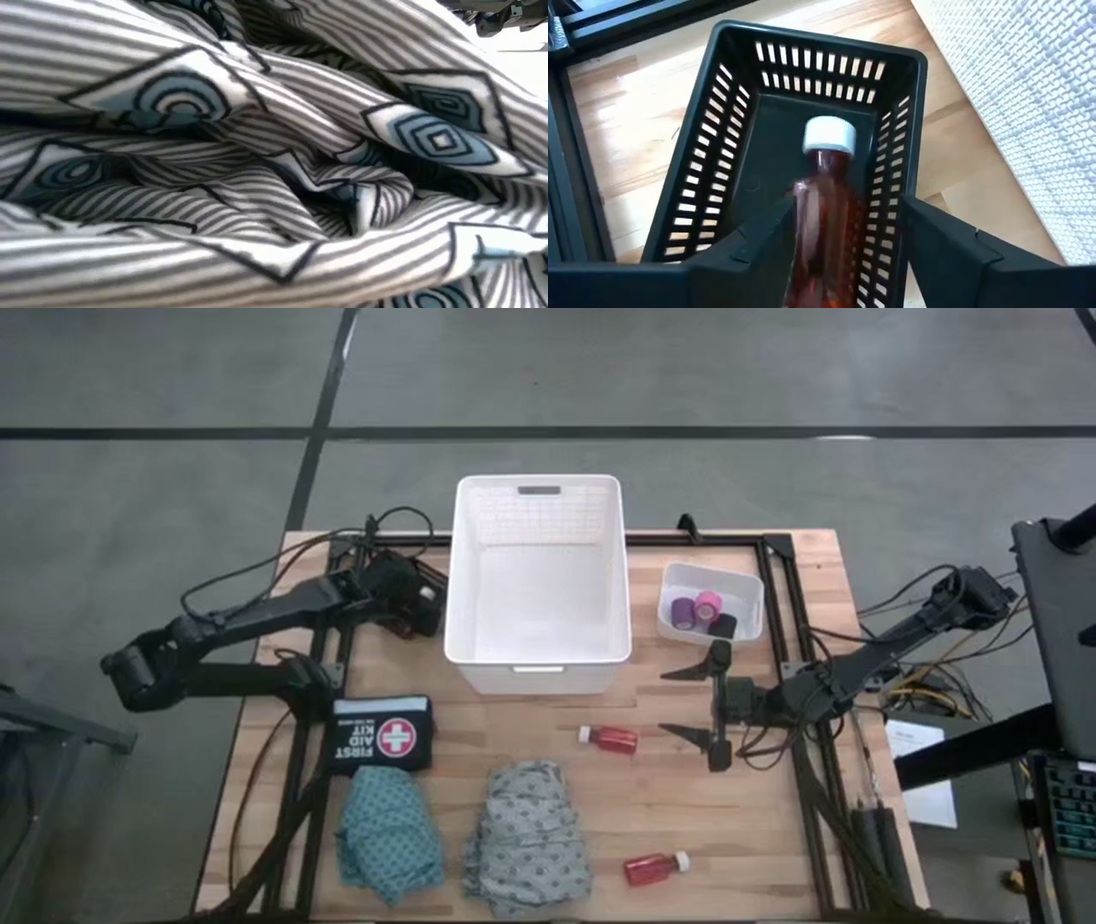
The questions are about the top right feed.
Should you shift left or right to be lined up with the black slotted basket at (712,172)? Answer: Left
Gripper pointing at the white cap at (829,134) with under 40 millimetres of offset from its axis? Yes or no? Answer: Yes
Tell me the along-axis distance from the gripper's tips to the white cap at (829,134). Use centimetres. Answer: 4.1 centimetres
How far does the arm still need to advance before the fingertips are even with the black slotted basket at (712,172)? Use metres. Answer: 0.043 metres
